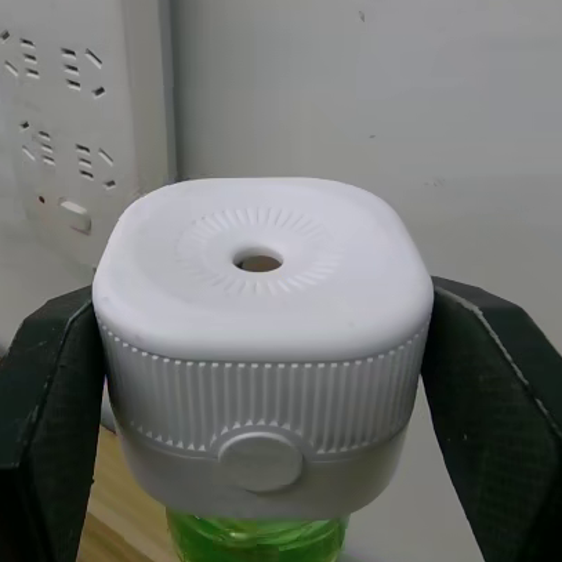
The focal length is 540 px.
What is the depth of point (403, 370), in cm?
8.0
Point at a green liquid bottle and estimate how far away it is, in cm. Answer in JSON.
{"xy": [254, 541], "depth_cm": 9.5}
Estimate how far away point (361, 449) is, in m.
0.08
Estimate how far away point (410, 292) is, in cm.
8.1
